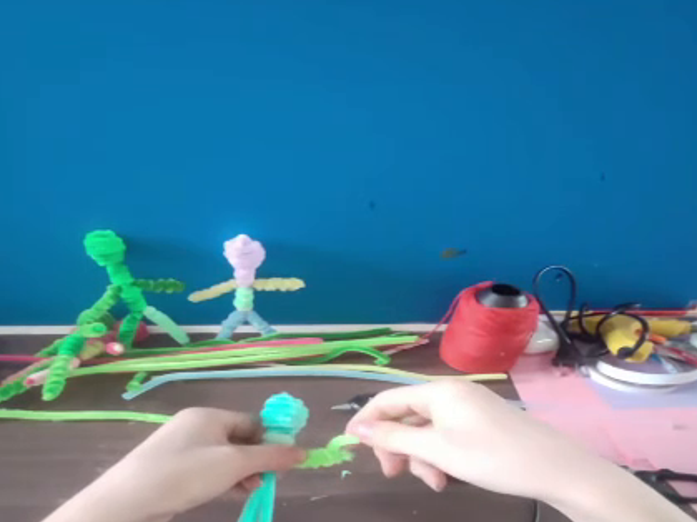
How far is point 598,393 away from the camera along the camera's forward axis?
436 mm

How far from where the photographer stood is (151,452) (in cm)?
22.1

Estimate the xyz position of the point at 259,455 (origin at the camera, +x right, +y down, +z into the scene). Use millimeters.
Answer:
(-44, 125, 237)

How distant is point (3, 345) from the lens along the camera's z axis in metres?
0.444

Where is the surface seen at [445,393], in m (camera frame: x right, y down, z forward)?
(0.046, 0.081, 0.237)

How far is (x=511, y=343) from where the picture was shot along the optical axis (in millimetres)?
430

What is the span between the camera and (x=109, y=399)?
381mm

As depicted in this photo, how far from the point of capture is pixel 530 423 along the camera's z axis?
0.214 m

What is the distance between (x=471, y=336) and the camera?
44.0 centimetres

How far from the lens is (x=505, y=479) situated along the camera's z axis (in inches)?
7.92

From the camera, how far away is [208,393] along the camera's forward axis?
0.403 m
